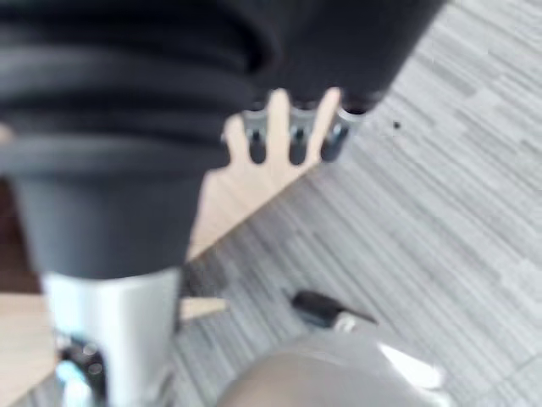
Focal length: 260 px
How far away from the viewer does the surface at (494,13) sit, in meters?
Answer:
approximately 0.656 meters
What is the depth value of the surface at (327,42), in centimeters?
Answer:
approximately 6.3 centimeters
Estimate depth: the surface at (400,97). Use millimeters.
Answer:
approximately 672 millimeters
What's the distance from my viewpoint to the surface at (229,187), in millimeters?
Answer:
approximately 606 millimeters
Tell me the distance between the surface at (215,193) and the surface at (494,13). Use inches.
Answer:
approximately 34.5 inches
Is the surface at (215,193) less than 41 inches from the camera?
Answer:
yes
